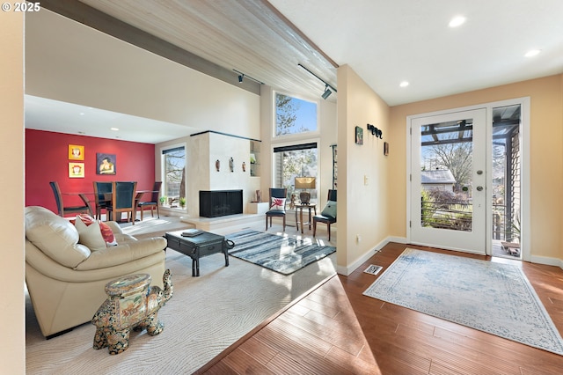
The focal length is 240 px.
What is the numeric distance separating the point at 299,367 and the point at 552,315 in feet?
7.65

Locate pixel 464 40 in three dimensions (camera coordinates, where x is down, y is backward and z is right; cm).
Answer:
(-153, -247, 192)

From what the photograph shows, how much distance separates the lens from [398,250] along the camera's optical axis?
3971 mm

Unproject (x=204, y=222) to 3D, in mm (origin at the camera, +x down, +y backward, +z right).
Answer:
(780, -5305, -1729)

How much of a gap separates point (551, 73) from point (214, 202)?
6.22m

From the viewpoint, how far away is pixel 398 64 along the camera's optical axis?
2965 millimetres

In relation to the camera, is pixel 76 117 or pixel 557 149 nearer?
pixel 557 149

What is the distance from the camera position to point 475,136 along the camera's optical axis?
12.3ft

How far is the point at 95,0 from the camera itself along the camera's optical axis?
12.1 feet

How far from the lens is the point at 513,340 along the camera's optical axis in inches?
69.7

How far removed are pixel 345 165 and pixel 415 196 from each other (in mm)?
2079

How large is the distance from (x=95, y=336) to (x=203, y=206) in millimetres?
4266

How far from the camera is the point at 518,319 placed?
2016mm

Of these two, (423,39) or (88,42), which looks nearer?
(423,39)

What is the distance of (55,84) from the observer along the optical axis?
11.7 ft

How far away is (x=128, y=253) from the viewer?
2092mm

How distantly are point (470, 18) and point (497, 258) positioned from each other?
3.30 metres

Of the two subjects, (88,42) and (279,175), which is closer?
(88,42)

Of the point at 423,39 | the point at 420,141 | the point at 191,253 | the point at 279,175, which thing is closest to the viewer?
the point at 423,39

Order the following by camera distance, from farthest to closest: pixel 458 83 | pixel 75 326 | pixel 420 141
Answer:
pixel 420 141
pixel 458 83
pixel 75 326

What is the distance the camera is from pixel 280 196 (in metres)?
6.14

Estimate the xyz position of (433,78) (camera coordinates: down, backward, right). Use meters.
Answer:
(-1.54, -3.35, 2.15)

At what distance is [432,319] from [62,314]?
9.86 feet
